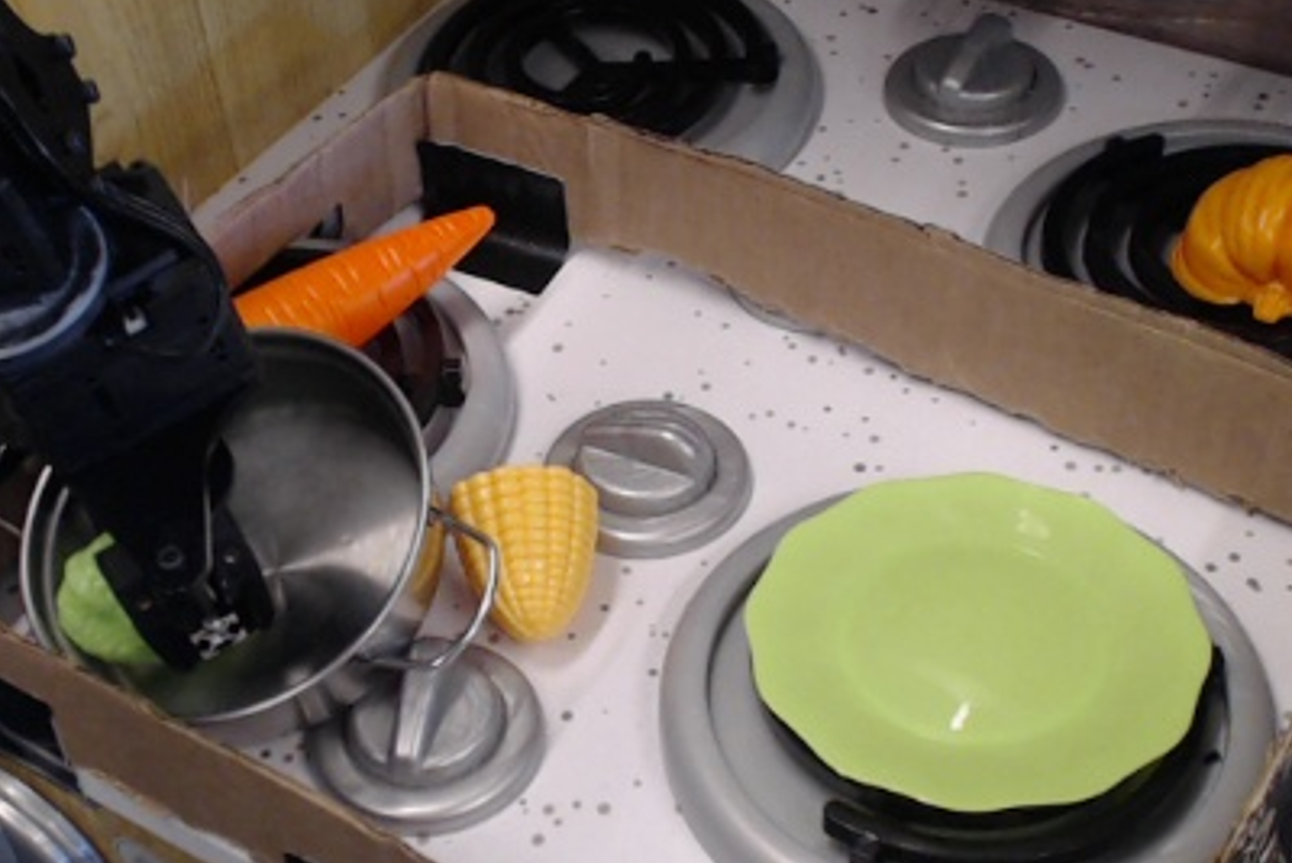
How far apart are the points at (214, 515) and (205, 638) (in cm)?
2.6
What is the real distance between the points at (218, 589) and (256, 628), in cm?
3.5
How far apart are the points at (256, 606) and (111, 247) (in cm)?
9.2
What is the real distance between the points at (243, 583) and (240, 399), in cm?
4.0
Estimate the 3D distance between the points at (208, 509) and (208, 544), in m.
0.009
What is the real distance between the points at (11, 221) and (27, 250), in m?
0.008
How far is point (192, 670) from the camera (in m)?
0.437
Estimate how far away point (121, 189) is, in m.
0.376
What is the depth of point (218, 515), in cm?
40.4
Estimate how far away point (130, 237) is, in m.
0.369
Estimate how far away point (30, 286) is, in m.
0.355
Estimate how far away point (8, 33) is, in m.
0.325
